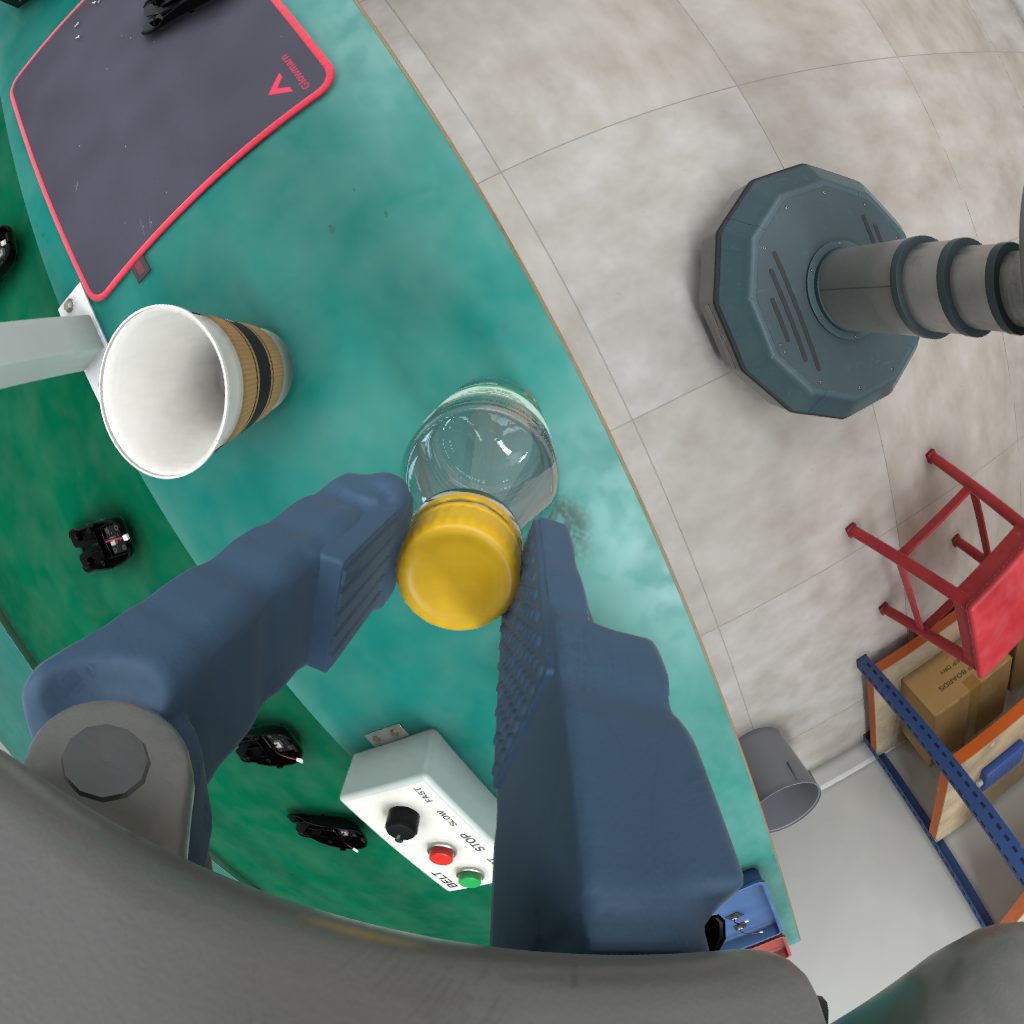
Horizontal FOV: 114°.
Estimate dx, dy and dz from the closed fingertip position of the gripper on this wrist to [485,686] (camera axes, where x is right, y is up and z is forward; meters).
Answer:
(-0.022, -0.127, 0.257)

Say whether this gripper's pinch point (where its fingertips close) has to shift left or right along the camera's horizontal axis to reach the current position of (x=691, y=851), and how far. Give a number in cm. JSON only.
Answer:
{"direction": "right", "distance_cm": 1.9}

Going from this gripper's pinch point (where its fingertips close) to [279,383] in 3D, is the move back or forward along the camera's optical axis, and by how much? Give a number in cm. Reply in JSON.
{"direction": "forward", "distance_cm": 14.6}

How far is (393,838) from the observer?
39.3cm

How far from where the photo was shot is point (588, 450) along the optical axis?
0.34 m

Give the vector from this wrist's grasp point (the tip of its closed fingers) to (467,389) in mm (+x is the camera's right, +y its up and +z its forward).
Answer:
(-22, 73, 95)

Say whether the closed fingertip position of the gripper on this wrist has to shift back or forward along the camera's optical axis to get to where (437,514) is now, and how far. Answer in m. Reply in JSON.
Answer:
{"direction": "back", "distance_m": 0.021}

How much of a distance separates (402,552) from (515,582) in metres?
0.03

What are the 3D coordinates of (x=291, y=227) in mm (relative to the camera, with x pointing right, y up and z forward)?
(-146, 189, 283)

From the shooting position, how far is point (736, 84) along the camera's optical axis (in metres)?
0.80

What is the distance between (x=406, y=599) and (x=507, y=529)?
3.1cm

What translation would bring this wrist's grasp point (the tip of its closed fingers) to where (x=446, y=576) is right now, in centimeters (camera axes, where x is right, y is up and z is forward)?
(-1.7, -0.1, -2.1)

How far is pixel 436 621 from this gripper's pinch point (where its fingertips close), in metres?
0.03

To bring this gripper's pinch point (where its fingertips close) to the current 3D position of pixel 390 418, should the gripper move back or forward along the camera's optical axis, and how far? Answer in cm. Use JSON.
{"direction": "forward", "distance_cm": 18.4}

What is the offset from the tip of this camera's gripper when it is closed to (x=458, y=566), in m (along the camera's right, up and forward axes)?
(-0.014, 0.002, -0.022)

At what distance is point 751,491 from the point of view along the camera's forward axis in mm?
1123

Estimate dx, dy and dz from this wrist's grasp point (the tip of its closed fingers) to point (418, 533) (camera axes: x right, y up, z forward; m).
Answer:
(-0.023, 0.010, -0.024)

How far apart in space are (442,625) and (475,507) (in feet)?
0.10

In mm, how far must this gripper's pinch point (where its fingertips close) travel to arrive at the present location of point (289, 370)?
246

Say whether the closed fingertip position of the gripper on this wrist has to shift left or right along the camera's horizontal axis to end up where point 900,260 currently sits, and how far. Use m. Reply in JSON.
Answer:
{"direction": "right", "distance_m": 0.566}
